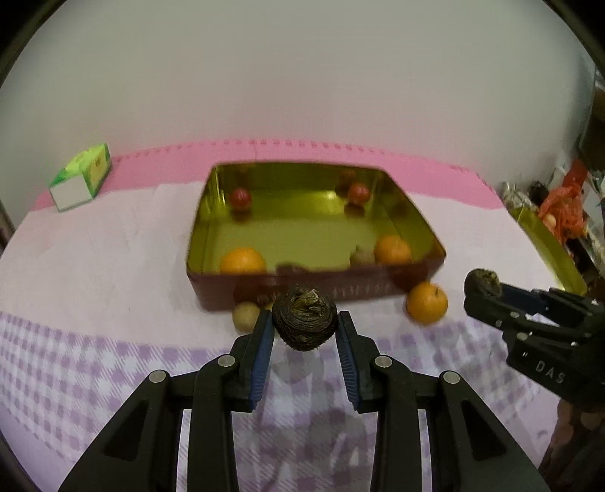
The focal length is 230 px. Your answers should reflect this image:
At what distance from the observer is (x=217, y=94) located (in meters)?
0.343

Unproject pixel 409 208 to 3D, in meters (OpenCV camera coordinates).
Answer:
(0.130, -0.060, 0.254)

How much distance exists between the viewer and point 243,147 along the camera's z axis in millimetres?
402

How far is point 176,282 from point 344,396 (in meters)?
0.180

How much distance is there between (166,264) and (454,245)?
14.72 inches

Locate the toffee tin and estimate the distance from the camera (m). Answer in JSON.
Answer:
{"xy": [401, 290], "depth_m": 0.212}

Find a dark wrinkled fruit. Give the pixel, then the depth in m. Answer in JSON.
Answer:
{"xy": [304, 324], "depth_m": 0.107}

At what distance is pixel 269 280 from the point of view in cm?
16.5

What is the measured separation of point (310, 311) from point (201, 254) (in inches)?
5.71

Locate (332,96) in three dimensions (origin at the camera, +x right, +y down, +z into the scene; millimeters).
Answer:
(60, -317, 375)

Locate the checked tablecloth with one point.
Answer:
[76,363]

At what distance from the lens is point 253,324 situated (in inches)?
6.56

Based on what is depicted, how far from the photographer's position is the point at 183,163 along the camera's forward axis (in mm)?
351

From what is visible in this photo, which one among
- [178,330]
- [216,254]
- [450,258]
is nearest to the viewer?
[178,330]

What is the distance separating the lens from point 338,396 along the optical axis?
0.501ft

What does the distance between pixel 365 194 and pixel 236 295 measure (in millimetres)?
217

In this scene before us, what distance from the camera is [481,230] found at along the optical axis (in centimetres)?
32.9

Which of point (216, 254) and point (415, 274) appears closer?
point (415, 274)

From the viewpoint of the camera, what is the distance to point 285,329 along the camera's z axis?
0.357 feet

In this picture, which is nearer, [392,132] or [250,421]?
[250,421]
